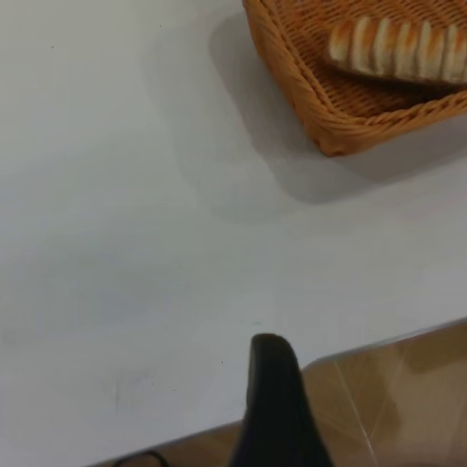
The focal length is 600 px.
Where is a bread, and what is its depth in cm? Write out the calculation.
Location: (422, 53)
Edge pixels: (399, 79), (405, 23)
Apparent size = √((405 − 399)² + (79 − 23)²) = 56 px
Physical size ≈ 4.2 cm
Depth = focal length × physical size ÷ apparent size = 600 × 4.2 ÷ 56 = 45.0 cm
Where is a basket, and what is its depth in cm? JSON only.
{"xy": [340, 124], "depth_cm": 38.4}
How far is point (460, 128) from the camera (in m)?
0.502
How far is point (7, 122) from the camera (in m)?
0.502
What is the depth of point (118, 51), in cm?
53.3
